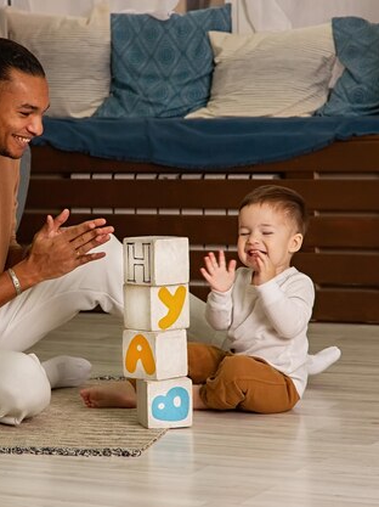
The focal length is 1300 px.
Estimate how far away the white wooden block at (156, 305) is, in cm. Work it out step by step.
Edges: (123, 307), (189, 307)
Actual size ≈ 12.7 cm
Size in the image = 189 - 123 = 66 px
Distance from the camera = focal length · actual size / size in the image = 1300 · 12.7 / 66 = 250.2 cm
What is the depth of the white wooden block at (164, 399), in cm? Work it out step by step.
Edges: (136, 403), (192, 403)
Actual size ≈ 11.0 cm
Size in the image = 192 - 136 = 56 px
Distance from the camera = focal length · actual size / size in the image = 1300 · 11.0 / 56 = 255.4 cm
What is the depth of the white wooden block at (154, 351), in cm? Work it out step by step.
Edges: (122, 354), (187, 354)
Actual size ≈ 12.6 cm
Size in the image = 187 - 122 = 65 px
Distance from the camera = focal length · actual size / size in the image = 1300 · 12.6 / 65 = 252.0 cm
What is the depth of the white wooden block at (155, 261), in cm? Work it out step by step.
Edges: (123, 261), (189, 261)
Actual size ≈ 12.6 cm
Size in the image = 189 - 123 = 66 px
Distance from the camera = focal length · actual size / size in the image = 1300 · 12.6 / 66 = 248.2 cm
